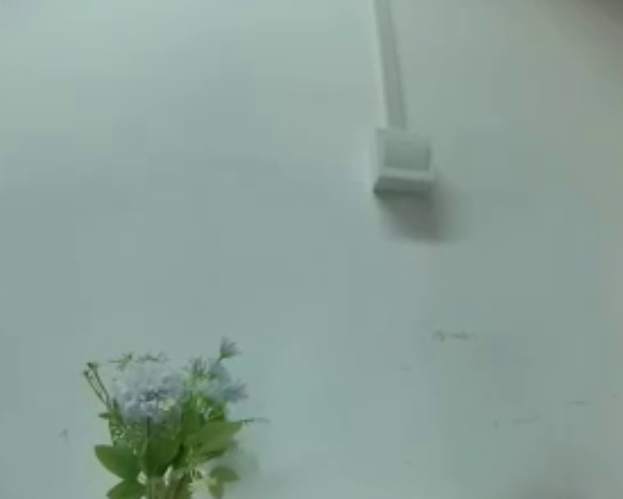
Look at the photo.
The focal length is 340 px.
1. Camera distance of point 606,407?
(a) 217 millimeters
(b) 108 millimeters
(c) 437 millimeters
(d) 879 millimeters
(c) 437 millimeters
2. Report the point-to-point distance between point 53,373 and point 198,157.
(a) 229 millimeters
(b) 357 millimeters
(b) 357 millimeters
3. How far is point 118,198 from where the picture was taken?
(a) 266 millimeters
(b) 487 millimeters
(b) 487 millimeters
